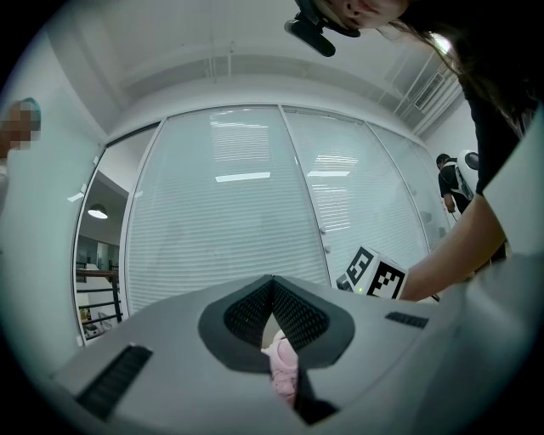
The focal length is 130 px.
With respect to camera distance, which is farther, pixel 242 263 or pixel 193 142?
pixel 193 142

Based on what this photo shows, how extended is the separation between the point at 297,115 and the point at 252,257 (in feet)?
4.062

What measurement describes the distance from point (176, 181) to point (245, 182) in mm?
423

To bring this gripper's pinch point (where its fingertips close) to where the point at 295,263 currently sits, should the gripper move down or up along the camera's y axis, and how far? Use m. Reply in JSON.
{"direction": "down", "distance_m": 0.177}

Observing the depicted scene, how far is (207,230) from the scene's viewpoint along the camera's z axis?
1.913 feet

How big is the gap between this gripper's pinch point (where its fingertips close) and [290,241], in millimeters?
511

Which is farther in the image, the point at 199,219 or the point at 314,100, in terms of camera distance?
the point at 314,100

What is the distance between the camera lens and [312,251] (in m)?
0.604

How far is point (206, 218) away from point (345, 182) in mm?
872

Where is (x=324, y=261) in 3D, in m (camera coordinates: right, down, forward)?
(0.253, 0.230, 0.591)

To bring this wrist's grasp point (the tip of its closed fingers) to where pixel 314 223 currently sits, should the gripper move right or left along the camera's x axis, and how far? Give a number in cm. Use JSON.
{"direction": "right", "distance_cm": 20.6}

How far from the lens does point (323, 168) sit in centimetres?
79.2

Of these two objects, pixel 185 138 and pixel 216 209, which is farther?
pixel 185 138

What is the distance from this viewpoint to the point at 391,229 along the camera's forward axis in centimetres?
70.4

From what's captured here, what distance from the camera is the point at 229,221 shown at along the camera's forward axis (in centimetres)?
61.0

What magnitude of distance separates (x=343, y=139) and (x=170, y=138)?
1439mm

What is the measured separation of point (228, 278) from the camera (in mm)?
525

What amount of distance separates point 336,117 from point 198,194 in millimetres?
1495

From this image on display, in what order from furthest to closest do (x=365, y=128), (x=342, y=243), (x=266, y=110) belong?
(x=365, y=128), (x=266, y=110), (x=342, y=243)

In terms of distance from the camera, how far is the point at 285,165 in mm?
763

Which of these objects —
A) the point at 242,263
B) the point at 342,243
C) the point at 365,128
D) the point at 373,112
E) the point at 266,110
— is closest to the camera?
the point at 242,263

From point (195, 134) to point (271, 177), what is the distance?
69.9 cm

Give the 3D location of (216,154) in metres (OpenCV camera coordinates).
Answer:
(-0.363, -0.390, 0.738)

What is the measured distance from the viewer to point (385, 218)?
727 mm

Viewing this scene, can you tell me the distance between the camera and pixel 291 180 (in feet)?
2.389

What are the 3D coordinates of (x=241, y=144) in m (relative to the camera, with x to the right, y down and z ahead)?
(-0.211, -0.478, 0.786)

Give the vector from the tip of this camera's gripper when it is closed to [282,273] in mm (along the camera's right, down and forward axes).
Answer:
(35, 218, 446)
